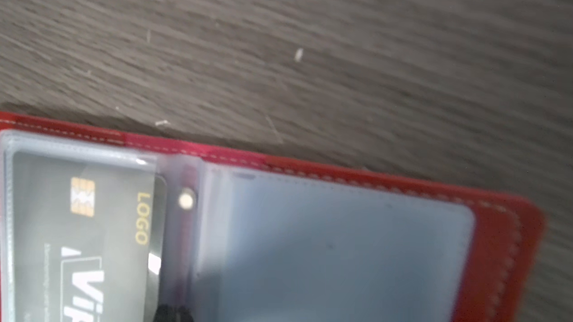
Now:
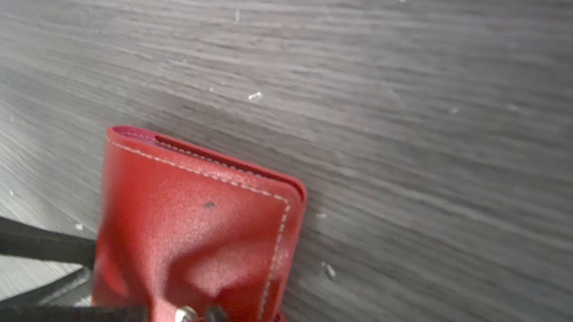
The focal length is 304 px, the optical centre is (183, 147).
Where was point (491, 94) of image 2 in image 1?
[352, 156]
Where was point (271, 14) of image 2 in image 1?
[182, 44]
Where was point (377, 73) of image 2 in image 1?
[271, 121]
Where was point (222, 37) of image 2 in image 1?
[131, 55]
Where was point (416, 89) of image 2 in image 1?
[300, 142]
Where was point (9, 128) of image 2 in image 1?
out of view
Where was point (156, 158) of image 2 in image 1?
moved
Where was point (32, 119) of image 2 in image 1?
out of view
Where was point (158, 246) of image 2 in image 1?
moved
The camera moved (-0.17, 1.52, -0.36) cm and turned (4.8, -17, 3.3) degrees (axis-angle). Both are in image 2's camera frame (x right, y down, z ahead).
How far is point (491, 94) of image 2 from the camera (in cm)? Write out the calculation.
In image 1: (352, 156)
Lens distortion: small
Without the rotation = (352, 156) rotated by (-4.8, 17, -3.3) degrees = (501, 172)
Shift in y = 172 - 94 = 78 px
Pixels from centre = 172 - 147 = 25 px
Depth = (focal length × move down - pixels from centre × move ahead) / shift = (304 × 1.52 - 25 × (-0.36)) / 78 = (462.08 - (-9)) / 78 = 471.08 / 78 = 6.0 cm
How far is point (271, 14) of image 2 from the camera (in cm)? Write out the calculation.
In image 1: (182, 44)
Lens distortion: small, but non-square pixels can throw off triangulation
Depth ≈ 8.8 cm
